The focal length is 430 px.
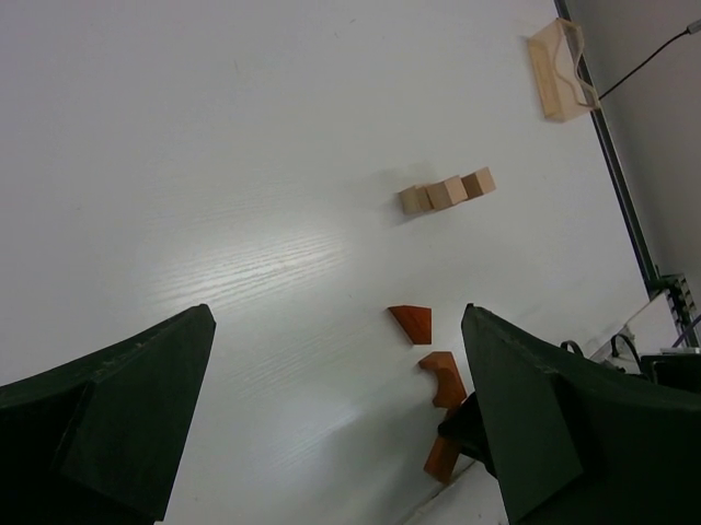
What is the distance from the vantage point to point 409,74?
23.16 inches

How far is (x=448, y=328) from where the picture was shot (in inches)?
21.62

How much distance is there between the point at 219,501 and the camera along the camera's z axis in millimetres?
363

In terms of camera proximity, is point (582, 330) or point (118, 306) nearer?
point (118, 306)

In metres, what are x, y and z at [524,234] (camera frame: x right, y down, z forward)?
(0.268, -0.045, 0.678)

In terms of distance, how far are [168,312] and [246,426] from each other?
12.4 centimetres

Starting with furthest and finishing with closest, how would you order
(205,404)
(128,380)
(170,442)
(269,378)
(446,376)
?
(446,376) → (269,378) → (205,404) → (170,442) → (128,380)

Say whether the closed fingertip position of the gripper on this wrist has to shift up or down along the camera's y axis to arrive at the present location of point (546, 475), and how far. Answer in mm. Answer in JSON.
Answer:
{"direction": "down", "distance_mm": 25}

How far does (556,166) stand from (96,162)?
0.719 meters

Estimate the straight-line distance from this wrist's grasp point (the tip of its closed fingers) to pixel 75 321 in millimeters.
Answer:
275

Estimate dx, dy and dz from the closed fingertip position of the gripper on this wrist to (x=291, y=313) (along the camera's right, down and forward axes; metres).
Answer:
(-0.056, 0.032, 0.282)

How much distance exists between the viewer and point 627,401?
0.064 metres

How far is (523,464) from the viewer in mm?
99

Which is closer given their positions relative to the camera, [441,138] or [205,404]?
[205,404]

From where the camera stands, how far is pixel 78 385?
0.269 ft

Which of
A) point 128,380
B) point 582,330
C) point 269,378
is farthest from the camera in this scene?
point 582,330

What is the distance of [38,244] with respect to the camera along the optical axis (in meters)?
0.322

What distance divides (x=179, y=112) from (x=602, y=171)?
0.824 meters

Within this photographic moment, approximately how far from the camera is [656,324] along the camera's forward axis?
871 mm

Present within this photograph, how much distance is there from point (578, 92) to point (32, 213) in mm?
842

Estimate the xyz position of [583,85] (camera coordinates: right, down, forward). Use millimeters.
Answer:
(421, -327, 784)

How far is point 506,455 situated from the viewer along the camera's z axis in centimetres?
11.0

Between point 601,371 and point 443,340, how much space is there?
464 mm

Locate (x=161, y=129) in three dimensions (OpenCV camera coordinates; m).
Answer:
(-0.176, -0.121, 0.388)

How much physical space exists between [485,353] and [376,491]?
0.389 metres

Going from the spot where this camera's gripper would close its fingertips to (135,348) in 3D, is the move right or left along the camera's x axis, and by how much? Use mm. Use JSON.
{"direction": "left", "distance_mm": 47}

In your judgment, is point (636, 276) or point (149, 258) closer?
point (149, 258)
